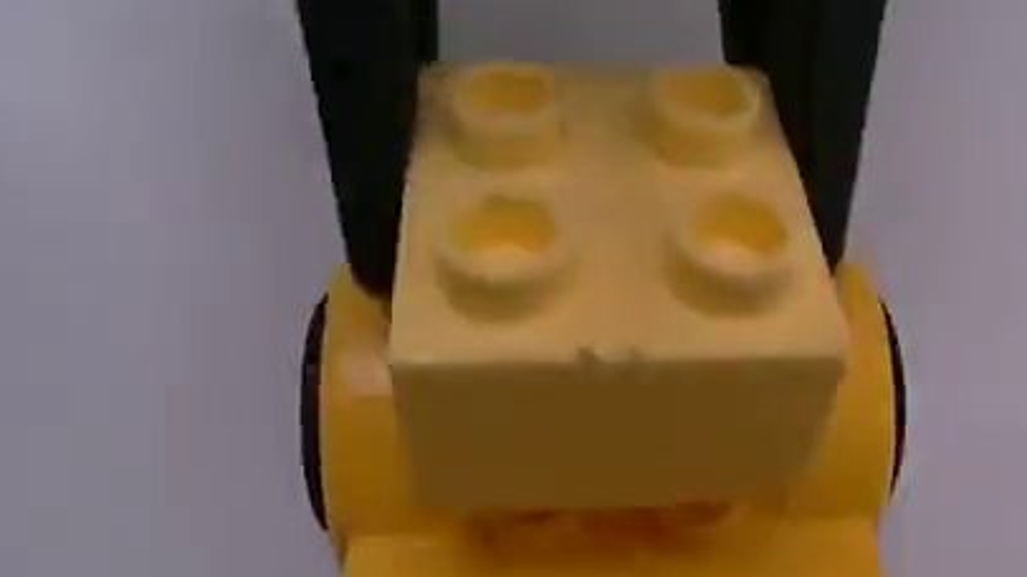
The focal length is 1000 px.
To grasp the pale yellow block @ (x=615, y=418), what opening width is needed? approximately 3.2 centimetres
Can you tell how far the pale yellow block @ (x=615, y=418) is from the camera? approximately 7.2 centimetres
